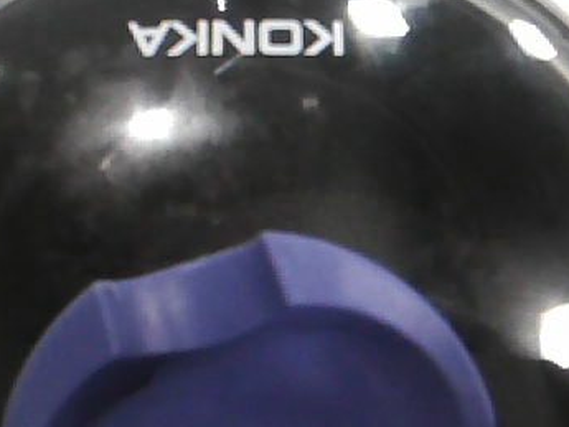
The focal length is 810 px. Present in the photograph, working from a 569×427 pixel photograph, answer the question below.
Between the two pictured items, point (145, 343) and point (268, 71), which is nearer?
point (145, 343)

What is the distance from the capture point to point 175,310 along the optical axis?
0.091m

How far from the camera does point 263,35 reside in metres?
0.141

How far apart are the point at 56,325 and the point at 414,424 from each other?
41 mm

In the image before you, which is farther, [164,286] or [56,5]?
[56,5]

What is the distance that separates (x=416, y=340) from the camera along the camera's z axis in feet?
0.301

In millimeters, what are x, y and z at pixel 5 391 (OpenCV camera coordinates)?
(-33, 21, 94)

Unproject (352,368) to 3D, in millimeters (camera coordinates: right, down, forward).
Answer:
(8, 18, 92)

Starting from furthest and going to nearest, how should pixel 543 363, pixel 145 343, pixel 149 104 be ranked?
pixel 149 104, pixel 543 363, pixel 145 343

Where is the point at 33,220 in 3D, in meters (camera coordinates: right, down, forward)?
(-0.045, 0.001, 0.142)

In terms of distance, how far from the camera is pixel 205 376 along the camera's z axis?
89mm

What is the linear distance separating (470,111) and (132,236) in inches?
2.51

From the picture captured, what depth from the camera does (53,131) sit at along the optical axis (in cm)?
14.1

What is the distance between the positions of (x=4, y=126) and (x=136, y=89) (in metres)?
0.025

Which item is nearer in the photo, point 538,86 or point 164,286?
point 164,286

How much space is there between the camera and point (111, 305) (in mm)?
87

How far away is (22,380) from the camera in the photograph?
0.289 feet

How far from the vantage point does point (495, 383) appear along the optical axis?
0.337 feet

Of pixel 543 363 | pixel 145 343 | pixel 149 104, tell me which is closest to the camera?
pixel 145 343

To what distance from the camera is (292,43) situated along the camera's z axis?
5.56 inches

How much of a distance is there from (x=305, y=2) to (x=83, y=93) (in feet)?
0.138

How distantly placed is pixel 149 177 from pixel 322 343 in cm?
5.9
